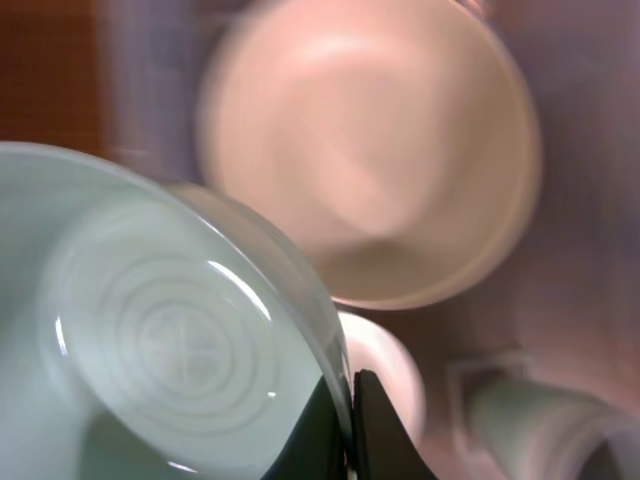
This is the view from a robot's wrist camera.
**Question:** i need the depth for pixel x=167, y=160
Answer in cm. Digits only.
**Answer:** 32.9

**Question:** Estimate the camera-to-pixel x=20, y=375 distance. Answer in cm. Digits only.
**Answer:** 13.7

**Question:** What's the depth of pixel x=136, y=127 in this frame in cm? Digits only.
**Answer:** 32.9

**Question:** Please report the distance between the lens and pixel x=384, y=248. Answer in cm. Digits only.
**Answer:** 30.5

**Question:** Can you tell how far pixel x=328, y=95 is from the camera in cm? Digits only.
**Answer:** 33.5

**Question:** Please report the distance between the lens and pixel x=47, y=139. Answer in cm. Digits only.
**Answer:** 32.4

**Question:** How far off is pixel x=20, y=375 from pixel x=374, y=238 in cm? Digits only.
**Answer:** 22.3

